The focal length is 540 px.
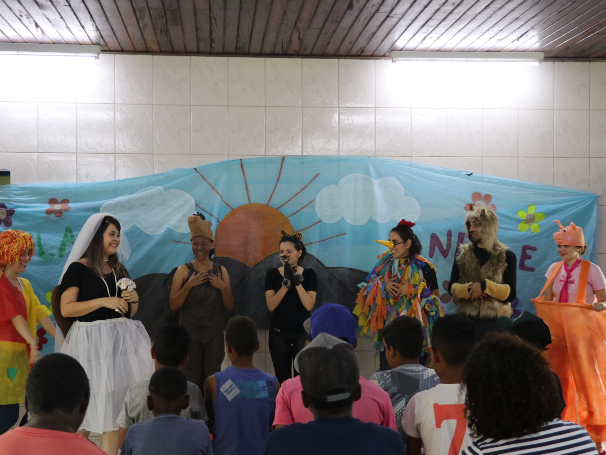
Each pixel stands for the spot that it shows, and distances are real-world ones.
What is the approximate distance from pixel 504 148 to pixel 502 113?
0.30 meters

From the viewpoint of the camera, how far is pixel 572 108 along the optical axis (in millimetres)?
4605

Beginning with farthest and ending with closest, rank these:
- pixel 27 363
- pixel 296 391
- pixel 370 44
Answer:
pixel 370 44 → pixel 27 363 → pixel 296 391

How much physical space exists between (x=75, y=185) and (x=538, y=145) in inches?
151

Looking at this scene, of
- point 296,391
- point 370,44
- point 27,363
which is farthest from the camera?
point 370,44

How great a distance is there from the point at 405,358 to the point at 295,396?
0.53m

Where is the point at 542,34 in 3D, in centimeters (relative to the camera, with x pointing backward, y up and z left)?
(-405, 146, -181)

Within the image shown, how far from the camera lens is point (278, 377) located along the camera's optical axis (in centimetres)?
374

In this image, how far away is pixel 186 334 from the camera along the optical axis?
7.96ft

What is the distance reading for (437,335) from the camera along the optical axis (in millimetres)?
1961

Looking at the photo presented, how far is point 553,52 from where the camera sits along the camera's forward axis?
447 cm

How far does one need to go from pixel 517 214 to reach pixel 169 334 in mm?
3133

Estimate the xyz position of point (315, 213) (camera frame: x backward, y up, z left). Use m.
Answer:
(-4.32, 0.12, -0.10)

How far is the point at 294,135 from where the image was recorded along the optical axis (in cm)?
446

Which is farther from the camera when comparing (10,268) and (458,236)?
(458,236)

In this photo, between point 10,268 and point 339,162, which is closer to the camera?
point 10,268

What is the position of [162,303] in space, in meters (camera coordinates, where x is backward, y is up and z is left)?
(-4.13, -0.58, 1.08)

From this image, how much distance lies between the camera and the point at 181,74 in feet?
14.5

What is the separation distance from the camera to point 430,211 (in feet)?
14.2

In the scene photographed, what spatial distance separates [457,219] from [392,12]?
5.51 ft

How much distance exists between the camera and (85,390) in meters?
1.50

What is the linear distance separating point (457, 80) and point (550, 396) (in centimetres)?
381

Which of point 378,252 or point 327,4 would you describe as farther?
point 378,252
